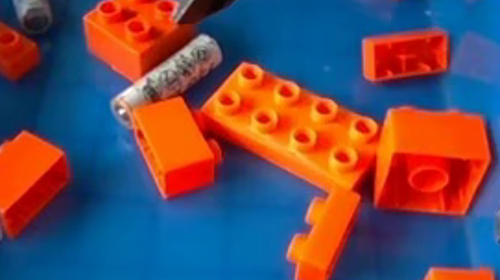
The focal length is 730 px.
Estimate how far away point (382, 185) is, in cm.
22.7
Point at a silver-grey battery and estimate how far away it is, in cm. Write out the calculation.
Pixel: (181, 70)
Edges: (119, 117), (217, 45)
Apparent span = √((217 - 119)² + (117 - 45)²) = 122 px
Real span ≈ 4.5 cm
Depth = focal length · real span / apparent span = 730 · 4.5 / 122 = 26.9 cm
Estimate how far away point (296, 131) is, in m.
0.241
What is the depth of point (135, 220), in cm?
23.6
